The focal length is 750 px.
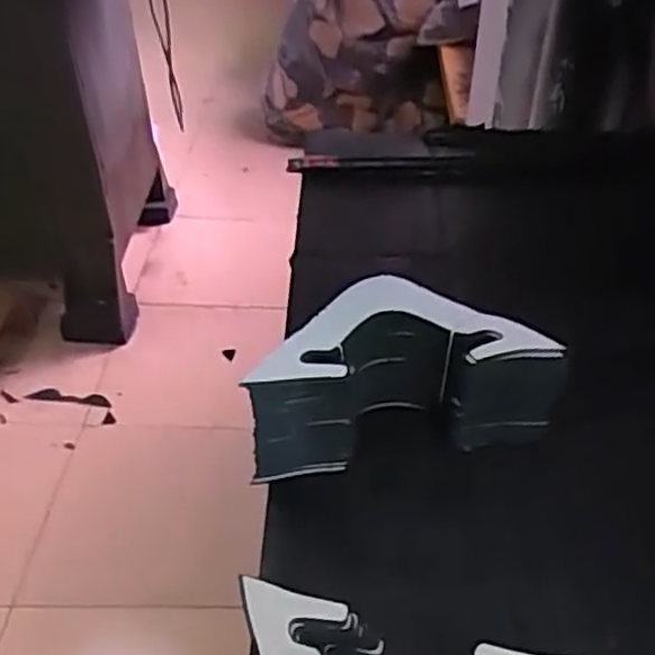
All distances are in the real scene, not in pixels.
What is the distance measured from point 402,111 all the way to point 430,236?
69.64 inches

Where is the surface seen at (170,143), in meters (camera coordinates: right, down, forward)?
(-0.503, -0.586, 2.723)

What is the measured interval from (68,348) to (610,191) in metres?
1.479

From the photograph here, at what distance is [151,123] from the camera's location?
2633 mm

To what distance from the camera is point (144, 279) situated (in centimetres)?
247.2

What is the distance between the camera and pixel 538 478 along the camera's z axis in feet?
2.152

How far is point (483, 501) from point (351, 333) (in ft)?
0.640

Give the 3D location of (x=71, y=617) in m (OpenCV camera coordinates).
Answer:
(-0.481, 0.550, 1.409)

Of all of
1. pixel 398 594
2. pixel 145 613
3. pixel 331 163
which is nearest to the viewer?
pixel 398 594

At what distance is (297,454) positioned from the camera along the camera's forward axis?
0.668 meters

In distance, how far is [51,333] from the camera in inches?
84.25

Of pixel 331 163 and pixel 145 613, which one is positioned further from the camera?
pixel 145 613

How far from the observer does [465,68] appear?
264.9cm

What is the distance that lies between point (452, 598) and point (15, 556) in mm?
1282

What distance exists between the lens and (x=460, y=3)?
8.552 ft

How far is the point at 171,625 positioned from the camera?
4.547ft

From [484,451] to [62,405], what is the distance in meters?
1.438

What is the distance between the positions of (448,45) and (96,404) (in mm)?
1601

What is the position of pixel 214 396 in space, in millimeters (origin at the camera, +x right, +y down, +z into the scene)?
(-273, 179, 1905)

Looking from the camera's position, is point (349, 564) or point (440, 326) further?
point (440, 326)

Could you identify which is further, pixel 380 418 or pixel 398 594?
pixel 380 418

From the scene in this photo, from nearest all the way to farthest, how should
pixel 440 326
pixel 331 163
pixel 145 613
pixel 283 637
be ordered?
pixel 283 637
pixel 440 326
pixel 331 163
pixel 145 613

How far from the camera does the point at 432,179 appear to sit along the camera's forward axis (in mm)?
1178
